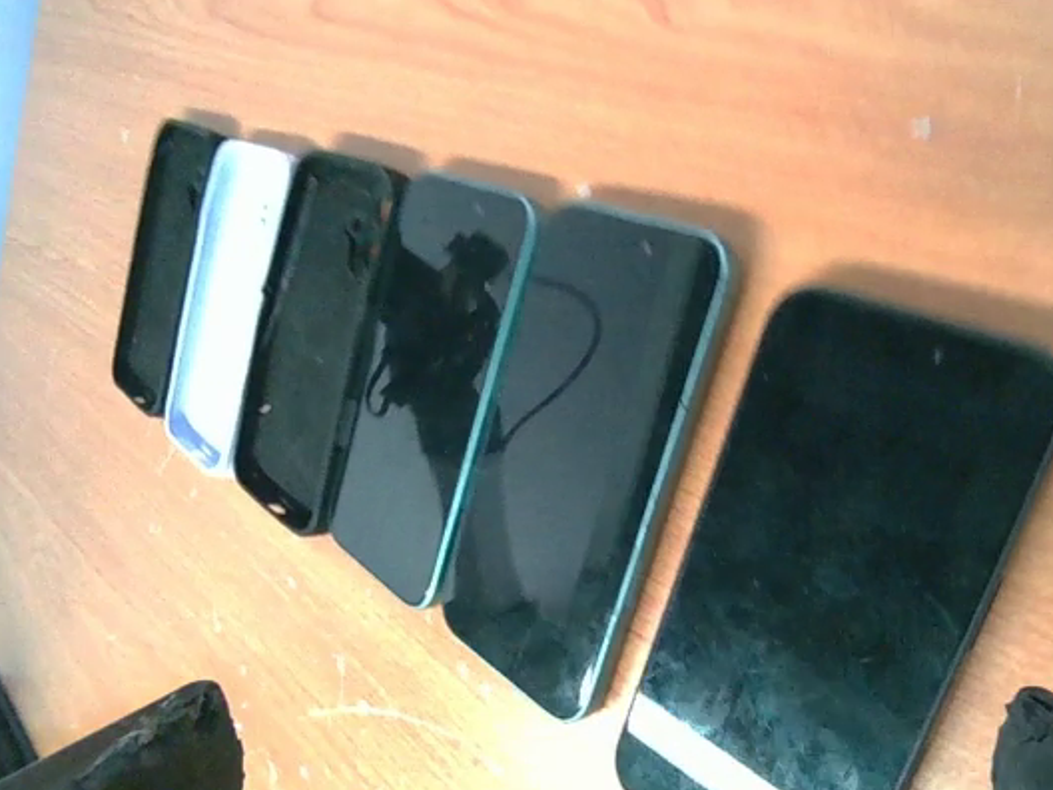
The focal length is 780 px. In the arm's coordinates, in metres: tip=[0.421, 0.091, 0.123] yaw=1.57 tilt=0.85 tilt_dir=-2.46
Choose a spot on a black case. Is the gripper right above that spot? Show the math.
Black case: at (186, 148)
Spot straight below the gripper: (880, 640)
Offset right in the image ≈ -0.347 m
Offset up in the image ≈ 0.237 m
Image right, in the arm's axes = (cos(yaw), sin(yaw)) = (cos(1.57), sin(1.57)) = (0.001, 1.000)
Image up, in the arm's axes = (-sin(yaw), cos(yaw)) = (-1.000, 0.001)
Move = offset right × image right + offset up × image up = -0.347 × (0.001, 1.000) + 0.237 × (-1.000, 0.001) = (-0.237, -0.347) m
New position = tip + move = (0.421, 0.091) + (-0.237, -0.347) = (0.184, -0.256) m
Length of the move = √((-0.237)² + (-0.347)²) = 0.420 m
Lined up (within 0.02 m)? 0.420 ≥ 0.02, so no
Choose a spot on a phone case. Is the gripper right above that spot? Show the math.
Phone case: at (248, 188)
Spot straight below the gripper: (880, 640)
Offset right in the image ≈ -0.282 m
Offset up in the image ≈ 0.194 m
Image right, in the arm's axes = (cos(yaw), sin(yaw)) = (cos(1.57), sin(1.57)) = (0.001, 1.000)
Image up, in the arm's axes = (-sin(yaw), cos(yaw)) = (-1.000, 0.001)
Move = offset right × image right + offset up × image up = -0.282 × (0.001, 1.000) + 0.194 × (-1.000, 0.001) = (-0.194, -0.282) m
New position = tip + move = (0.421, 0.091) + (-0.194, -0.282) = (0.227, -0.191) m
Length of the move = √((-0.194)² + (-0.282)²) = 0.342 m
Lined up (within 0.02 m)? 0.342 ≥ 0.02, so no
